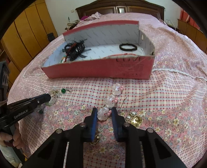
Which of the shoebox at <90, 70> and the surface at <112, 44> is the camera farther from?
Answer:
the surface at <112, 44>
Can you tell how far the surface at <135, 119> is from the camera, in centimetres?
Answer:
9.8 centimetres
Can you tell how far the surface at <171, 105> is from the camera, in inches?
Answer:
3.6 inches
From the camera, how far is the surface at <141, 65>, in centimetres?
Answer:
11.1 centimetres
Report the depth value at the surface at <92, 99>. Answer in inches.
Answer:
5.1 inches
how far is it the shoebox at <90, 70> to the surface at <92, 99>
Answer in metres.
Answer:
0.052 metres
